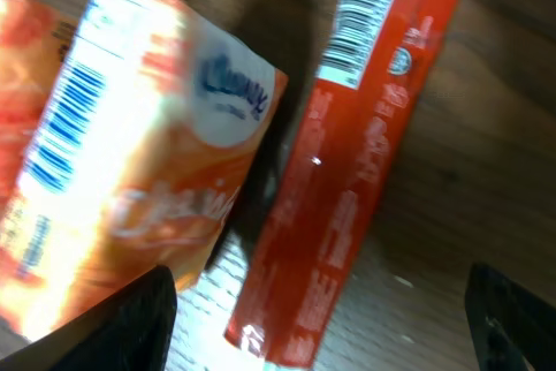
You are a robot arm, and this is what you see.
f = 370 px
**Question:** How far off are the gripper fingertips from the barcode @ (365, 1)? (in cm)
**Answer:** 8.3

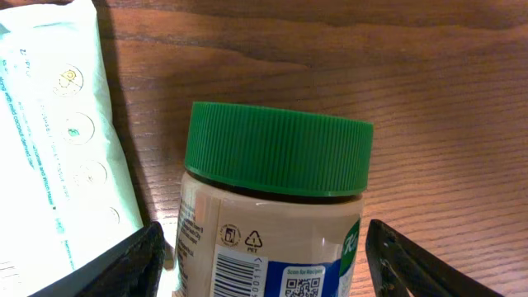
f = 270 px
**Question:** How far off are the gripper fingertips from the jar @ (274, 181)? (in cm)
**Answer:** 3.6

